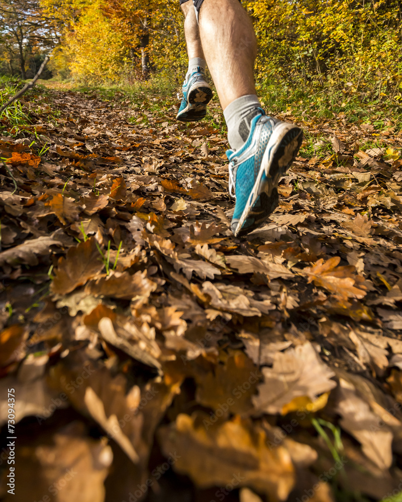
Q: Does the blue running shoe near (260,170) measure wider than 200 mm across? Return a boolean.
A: False
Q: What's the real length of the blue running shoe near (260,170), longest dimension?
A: 271 mm, roughly.
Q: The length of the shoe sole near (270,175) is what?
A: 266 mm or so.
